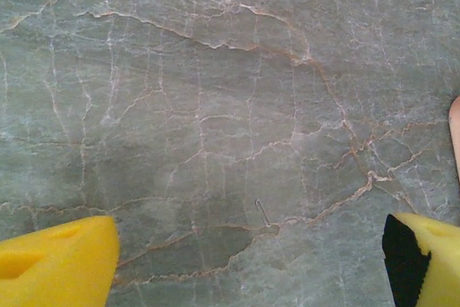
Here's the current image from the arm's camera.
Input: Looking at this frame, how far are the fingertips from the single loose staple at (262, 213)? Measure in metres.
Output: 0.058 m.
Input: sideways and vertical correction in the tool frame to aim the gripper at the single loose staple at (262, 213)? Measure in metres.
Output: Right by 0.005 m / down by 0.036 m.
